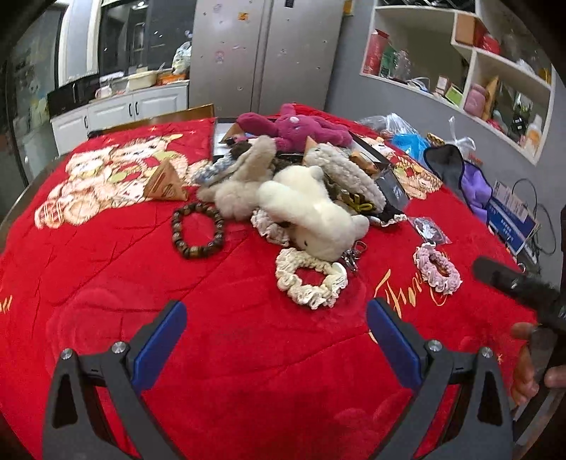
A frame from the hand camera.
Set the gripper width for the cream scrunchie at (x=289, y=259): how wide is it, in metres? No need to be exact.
About 0.05 metres, judging by the image.
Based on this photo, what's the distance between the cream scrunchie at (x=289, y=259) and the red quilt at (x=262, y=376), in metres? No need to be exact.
Best guess: 0.10 metres.
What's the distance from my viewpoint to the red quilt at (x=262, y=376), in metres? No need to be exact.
Roughly 0.13 metres.
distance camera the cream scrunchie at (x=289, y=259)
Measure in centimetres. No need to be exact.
Close to 18 centimetres.
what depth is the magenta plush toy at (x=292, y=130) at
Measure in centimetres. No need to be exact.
Estimated at 35 centimetres.
